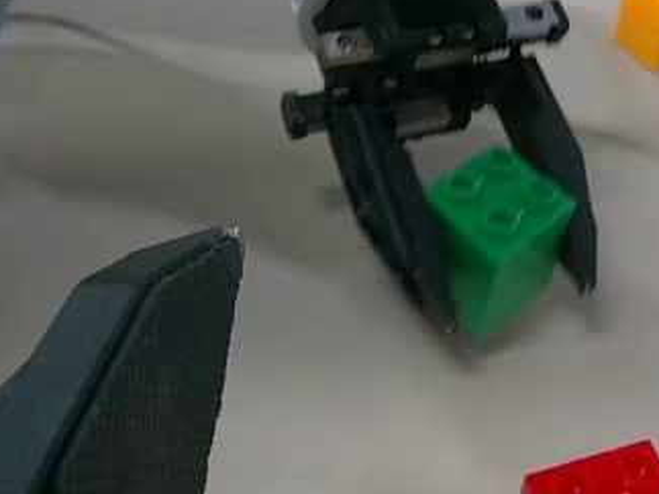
depth check: point <388, 231> vs point <643, 35>, which is farther
(A) point <643, 35>
(B) point <388, 231>
=> A
Depth to point <176, 215>, please.
(A) 29.2 cm
(B) 60.7 cm
(C) 14.0 cm
=> A
Checking: how far is point <217, 323> from point <643, 35>?
(A) 14.5 cm
(B) 21.1 cm
(C) 30.6 cm
=> C
Work out how far point <388, 231> is from point <176, 215>.
(A) 39.3 cm
(B) 18.9 cm
(C) 9.1 cm
=> C
Who's closer to the camera, point <421, 362> or point <217, 323>?
(A) point <217, 323>
(B) point <421, 362>
=> A
